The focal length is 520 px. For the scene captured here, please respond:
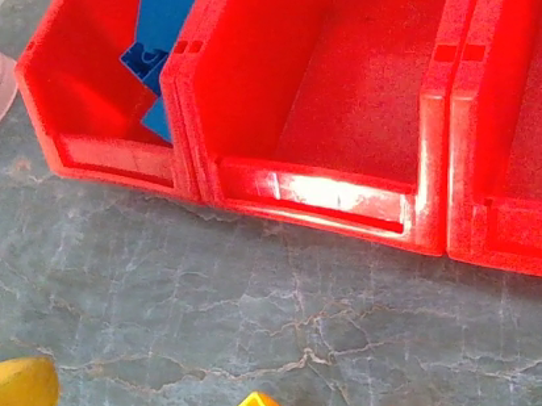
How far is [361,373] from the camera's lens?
221 millimetres

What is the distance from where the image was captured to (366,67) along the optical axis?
0.279m

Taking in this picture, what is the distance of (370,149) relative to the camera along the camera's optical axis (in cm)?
25.8

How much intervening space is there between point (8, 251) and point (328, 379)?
24.5 centimetres

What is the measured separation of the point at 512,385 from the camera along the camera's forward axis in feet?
0.630

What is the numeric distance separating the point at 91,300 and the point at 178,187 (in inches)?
3.86

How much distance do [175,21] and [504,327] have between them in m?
0.211

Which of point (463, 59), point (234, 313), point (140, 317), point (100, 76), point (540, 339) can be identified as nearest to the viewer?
point (463, 59)

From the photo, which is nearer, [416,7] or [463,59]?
[463,59]

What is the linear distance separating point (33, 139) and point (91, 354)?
186mm

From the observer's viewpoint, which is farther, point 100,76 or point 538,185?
point 100,76

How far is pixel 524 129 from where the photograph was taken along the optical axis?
0.736ft

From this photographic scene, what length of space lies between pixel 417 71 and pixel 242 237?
127 mm

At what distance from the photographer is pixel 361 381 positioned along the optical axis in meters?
0.220

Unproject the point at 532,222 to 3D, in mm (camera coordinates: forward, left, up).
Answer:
(170, -90, -7)

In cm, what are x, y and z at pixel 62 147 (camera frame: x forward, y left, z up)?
(31.0, 12.1, 3.2)

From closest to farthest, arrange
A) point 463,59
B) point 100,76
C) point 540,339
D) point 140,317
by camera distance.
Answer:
1. point 463,59
2. point 540,339
3. point 140,317
4. point 100,76

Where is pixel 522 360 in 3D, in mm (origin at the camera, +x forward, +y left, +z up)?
(193, -98, -62)

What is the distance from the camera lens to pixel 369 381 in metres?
0.218

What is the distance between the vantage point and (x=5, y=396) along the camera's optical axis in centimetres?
8.3

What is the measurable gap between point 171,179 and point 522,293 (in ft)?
0.573

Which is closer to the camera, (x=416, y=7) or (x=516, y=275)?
(x=516, y=275)

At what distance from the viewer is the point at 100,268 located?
315 mm
